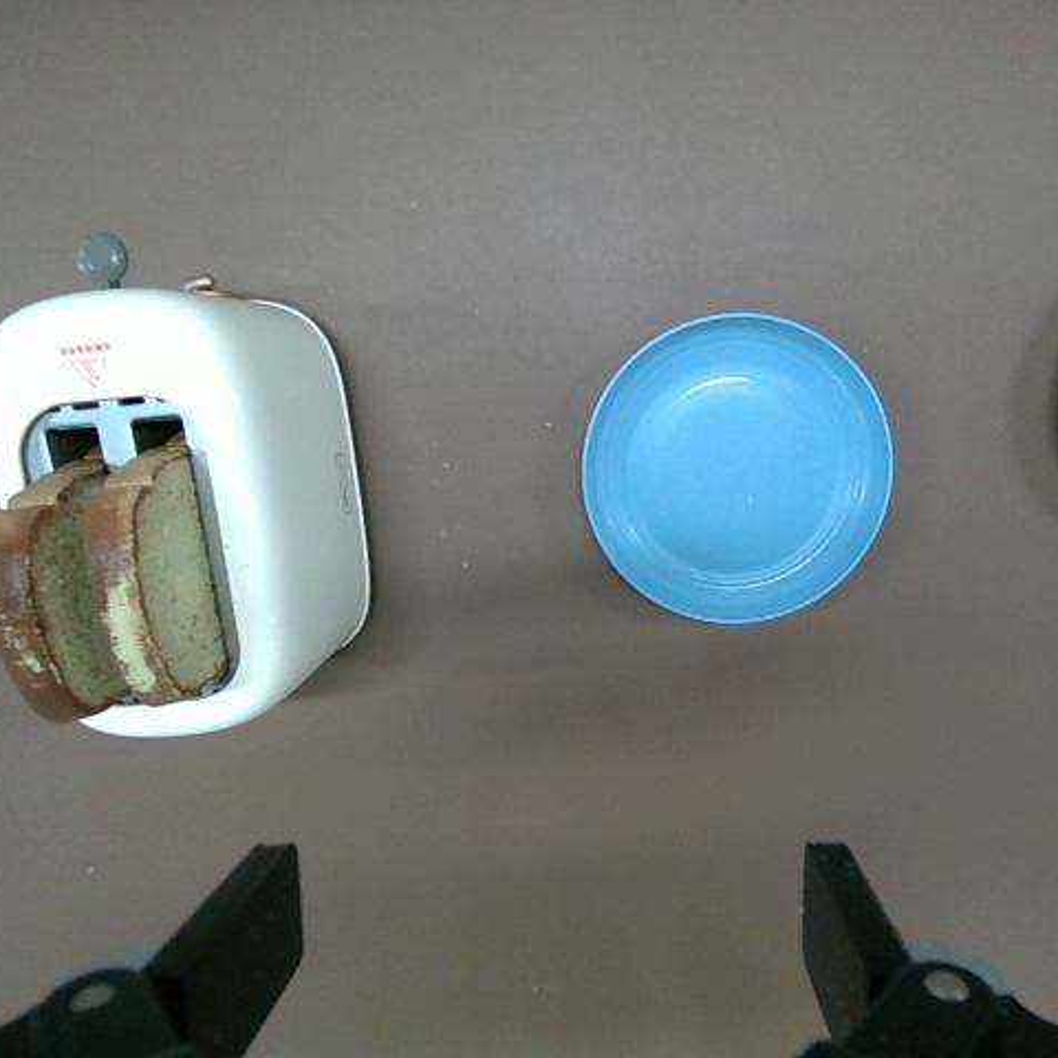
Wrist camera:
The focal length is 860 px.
**Question:** Tell me the width of the blue plate at 737,452 in the real world.
Options: 199mm | 107mm
**Answer:** 199mm

